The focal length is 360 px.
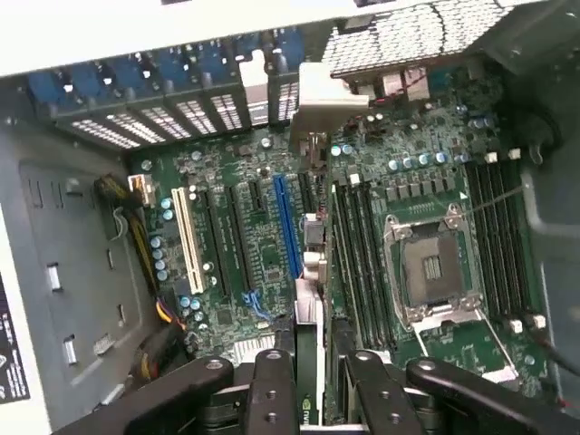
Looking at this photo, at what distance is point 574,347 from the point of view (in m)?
0.284

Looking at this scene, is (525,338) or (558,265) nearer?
(558,265)

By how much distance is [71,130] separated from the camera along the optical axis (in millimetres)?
205

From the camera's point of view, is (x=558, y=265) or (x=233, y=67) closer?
(x=233, y=67)

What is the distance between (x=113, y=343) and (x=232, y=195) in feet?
0.442

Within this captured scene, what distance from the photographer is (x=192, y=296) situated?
29.3 centimetres

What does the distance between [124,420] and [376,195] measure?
0.851ft

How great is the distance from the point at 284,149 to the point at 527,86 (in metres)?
0.199

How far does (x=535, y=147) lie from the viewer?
28.5cm

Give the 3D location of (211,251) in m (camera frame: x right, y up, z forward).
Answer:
(-0.064, -0.024, 0.294)

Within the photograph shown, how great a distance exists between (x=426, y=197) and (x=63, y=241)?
0.265 metres

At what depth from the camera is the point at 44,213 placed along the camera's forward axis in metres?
0.179

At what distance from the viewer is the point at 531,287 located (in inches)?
12.14

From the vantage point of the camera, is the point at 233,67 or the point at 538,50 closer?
the point at 233,67

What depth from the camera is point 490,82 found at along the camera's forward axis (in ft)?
0.995

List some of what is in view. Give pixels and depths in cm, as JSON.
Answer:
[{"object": "slotted motherboard", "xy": [262, 262], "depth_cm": 29.8}, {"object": "gpu", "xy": [310, 303], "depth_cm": 14.6}]

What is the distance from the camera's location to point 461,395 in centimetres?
8.8

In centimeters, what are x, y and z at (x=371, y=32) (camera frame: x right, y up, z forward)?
(4.6, 10.7, 19.9)
